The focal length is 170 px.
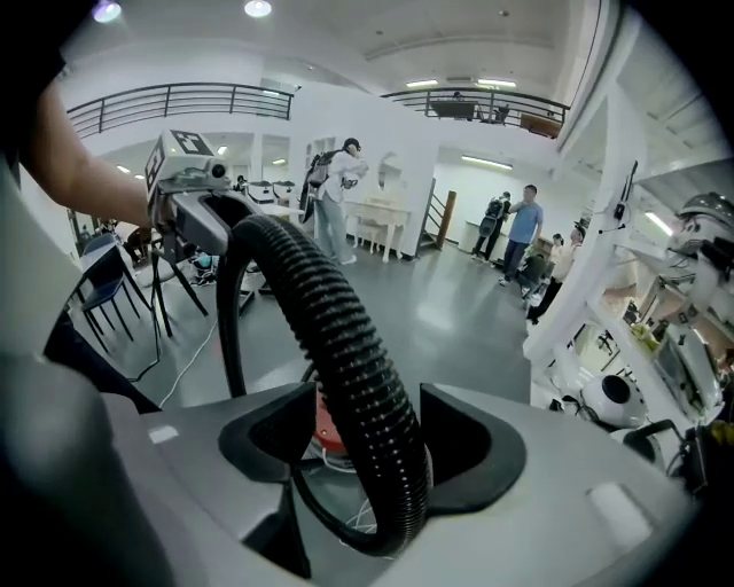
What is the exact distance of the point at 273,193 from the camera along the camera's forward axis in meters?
3.286

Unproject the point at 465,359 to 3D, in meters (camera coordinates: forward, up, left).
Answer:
(1.140, -0.458, -0.722)

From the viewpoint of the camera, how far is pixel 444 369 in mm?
1058

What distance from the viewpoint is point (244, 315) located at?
1247 millimetres

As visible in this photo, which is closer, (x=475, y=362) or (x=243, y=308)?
(x=475, y=362)

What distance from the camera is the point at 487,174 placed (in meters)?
3.191

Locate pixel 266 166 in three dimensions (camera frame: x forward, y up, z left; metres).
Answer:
(3.774, 3.637, 2.785)

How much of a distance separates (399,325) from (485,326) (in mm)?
910

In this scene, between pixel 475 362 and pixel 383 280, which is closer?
pixel 475 362

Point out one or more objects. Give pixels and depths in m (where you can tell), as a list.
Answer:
- hose [334, 334]
- red cleaner [326, 427]: 0.362 m

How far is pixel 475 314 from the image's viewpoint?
1653 millimetres

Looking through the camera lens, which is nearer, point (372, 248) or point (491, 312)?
point (491, 312)

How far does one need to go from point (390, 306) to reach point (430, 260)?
1.699m

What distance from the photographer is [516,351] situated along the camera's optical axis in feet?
4.044

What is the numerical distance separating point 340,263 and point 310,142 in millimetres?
2941

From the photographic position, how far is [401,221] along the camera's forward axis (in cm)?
234.1

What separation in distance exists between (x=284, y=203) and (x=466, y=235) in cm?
435.7

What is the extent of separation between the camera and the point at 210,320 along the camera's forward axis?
3.603 ft
